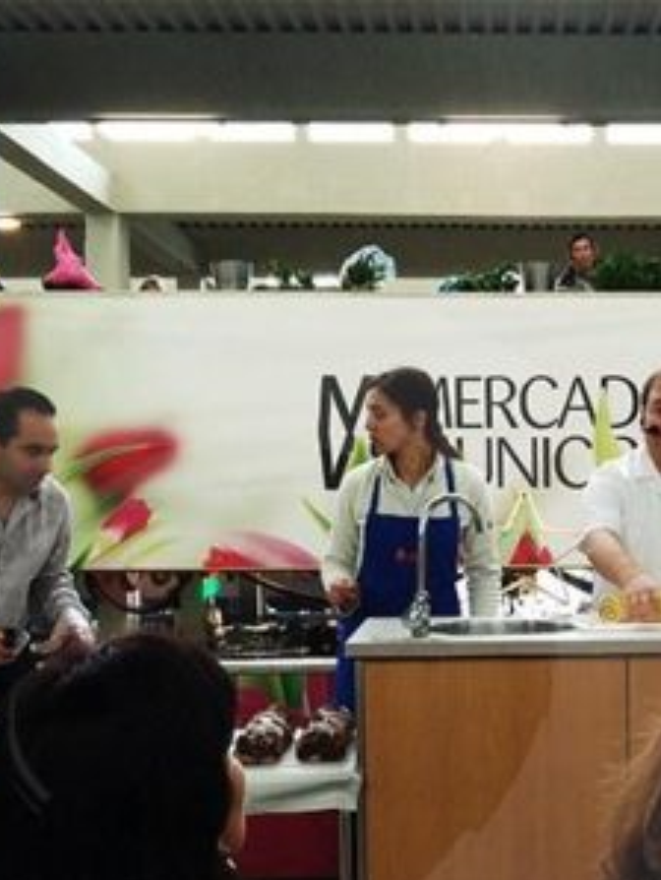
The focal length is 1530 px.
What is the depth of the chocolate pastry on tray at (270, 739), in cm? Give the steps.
Endpoints: (235, 736), (295, 736)
True size ≈ 10.0 cm
Size in pixels = 295 − 235 = 60 px
Distance from the camera = focal length × true size / size in pixels = 1530 × 10.0 / 60 = 255.0 cm
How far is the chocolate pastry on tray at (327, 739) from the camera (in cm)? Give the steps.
Endpoints: (294, 737), (354, 737)
True size ≈ 10.1 cm
Size in pixels = 354 − 294 = 60 px
Distance from the camera = focal length × true size / size in pixels = 1530 × 10.1 / 60 = 257.6 cm
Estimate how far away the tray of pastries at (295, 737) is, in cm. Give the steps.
Endpoints: (235, 736), (354, 736)
True size ≈ 20.1 cm
Size in pixels = 354 − 235 = 119 px
Distance from the camera = focal length × true size / size in pixels = 1530 × 20.1 / 119 = 258.4 cm
